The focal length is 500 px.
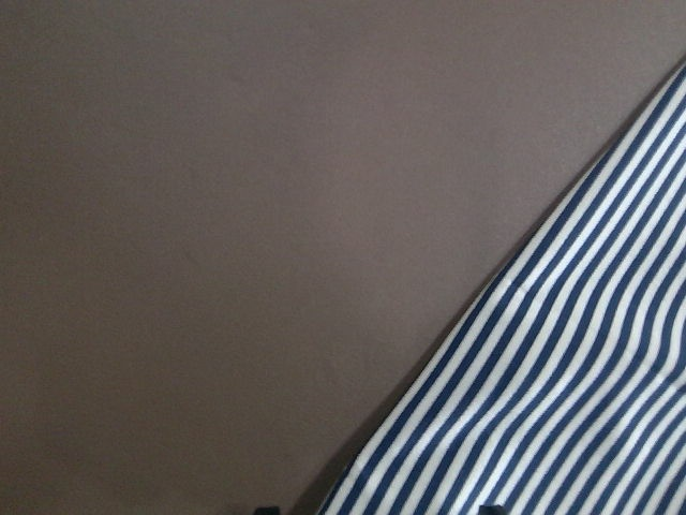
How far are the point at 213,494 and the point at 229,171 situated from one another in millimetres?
106

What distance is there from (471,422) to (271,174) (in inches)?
4.26

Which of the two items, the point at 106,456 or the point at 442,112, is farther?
the point at 442,112

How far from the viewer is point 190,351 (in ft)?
0.538

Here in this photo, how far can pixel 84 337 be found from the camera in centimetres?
16.2

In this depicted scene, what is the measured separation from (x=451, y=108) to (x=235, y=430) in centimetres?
13.5

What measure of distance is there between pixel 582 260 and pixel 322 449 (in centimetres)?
11.1

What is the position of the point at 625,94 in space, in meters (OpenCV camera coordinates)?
(0.107, -0.063, 0.188)

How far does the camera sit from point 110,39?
0.179 meters

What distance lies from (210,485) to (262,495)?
1.7 centimetres

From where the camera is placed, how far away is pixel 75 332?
163mm

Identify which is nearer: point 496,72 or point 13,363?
point 13,363

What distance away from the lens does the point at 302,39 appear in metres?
0.184

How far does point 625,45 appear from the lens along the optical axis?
7.53 inches

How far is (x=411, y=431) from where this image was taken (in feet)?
0.537

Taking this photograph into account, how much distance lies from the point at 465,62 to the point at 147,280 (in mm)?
139

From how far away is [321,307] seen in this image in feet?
0.554

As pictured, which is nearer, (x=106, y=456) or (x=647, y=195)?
(x=106, y=456)

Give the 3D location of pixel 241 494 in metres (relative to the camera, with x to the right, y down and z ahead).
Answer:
(-0.032, 0.074, 0.158)

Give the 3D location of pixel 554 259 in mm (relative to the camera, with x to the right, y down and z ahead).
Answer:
(75, -1, 176)

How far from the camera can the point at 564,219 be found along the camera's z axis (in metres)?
0.179
